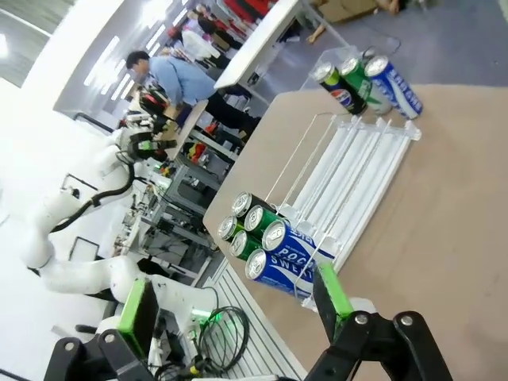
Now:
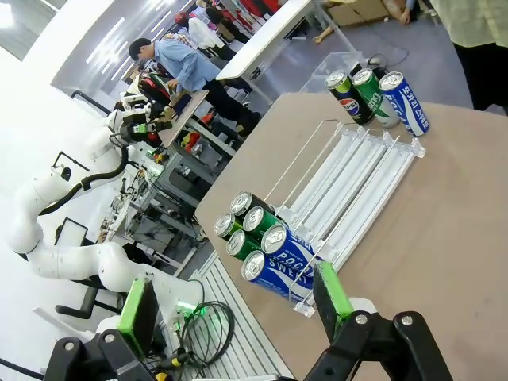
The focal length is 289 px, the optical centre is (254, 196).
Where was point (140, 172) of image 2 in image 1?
[149, 187]
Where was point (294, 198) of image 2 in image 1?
[295, 195]
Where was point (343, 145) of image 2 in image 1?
[340, 137]
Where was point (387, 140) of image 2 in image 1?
[381, 126]
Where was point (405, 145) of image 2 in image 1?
[399, 129]
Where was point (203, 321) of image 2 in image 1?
[219, 327]
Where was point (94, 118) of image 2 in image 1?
[98, 138]
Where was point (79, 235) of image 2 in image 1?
[91, 252]
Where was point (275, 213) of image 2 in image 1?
[277, 212]
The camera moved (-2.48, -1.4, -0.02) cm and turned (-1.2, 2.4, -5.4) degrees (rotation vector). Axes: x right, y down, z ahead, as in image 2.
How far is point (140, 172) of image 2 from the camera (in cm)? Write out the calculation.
Match in image 1: (149, 187)
Lens distortion: too large to triangulate
Depth ≈ 283.7 cm
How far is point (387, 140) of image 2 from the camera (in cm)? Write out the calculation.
Match in image 1: (381, 126)
Lens distortion: too large to triangulate
Depth ≈ 53.5 cm
